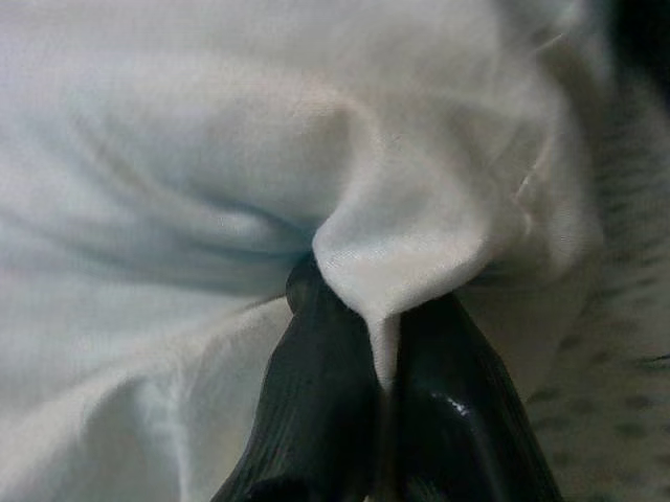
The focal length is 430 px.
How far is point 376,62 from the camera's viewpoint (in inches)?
2.98

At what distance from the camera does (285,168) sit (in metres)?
0.072

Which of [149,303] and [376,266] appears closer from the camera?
[376,266]

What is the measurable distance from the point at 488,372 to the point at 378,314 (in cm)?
1.7

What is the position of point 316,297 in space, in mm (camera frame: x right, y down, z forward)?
(-3, 8, 67)

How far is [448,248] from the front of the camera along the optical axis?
0.064m

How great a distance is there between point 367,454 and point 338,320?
2.0cm

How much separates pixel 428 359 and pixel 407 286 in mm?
11

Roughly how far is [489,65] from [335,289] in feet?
0.190

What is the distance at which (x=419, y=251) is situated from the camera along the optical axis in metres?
0.065

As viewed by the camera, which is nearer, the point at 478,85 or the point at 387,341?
the point at 387,341

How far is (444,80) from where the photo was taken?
3.07 inches

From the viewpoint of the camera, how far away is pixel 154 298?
0.094 meters

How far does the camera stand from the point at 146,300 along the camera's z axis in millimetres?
96

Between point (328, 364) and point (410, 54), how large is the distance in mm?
57

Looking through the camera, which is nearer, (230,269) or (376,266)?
(376,266)

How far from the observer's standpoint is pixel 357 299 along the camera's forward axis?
0.062 meters

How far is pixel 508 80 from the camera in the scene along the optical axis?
3.51 inches

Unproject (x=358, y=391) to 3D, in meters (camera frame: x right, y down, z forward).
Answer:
(0.003, 0.020, 0.057)

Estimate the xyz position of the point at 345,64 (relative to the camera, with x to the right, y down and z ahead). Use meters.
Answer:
(0.002, -0.032, 0.074)

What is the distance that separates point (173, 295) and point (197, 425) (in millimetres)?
28
